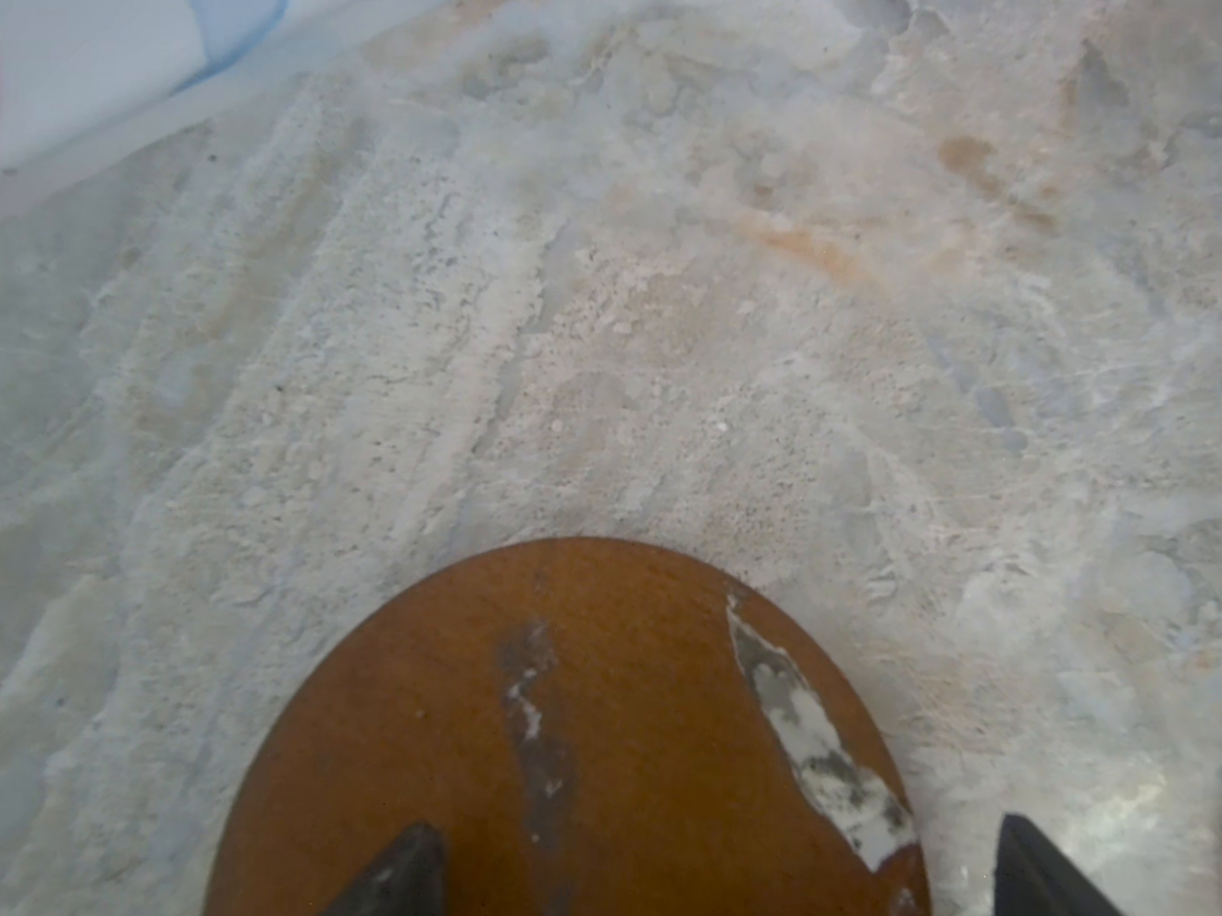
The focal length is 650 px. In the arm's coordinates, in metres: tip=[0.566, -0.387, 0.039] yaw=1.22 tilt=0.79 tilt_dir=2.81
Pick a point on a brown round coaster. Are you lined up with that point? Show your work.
Brown round coaster: at (556, 744)
Going straight down, the gripper lands at: (709, 849)
Offset right in the image ≈ -0.022 m
Offset up in the image ≈ 0.013 m
Image right, in the arm's axes = (cos(yaw), sin(yaw)) = (cos(1.22), sin(1.22)) = (0.344, 0.939)
Image up, in the arm's axes = (-sin(yaw), cos(yaw)) = (-0.939, 0.344)
Move = offset right * image right + offset up * image up = -0.022 * (0.344, 0.939) + 0.013 * (-0.939, 0.344) = (-0.020, -0.016) m
Goal = tip + move = (0.566, -0.387) + (-0.020, -0.016) = (0.546, -0.403) m
Length of the move = sqrt((-0.020)^2 + (-0.016)^2) = 0.026 m
Lined up (within 0.02 m)? 0.026 >= 0.02, so no
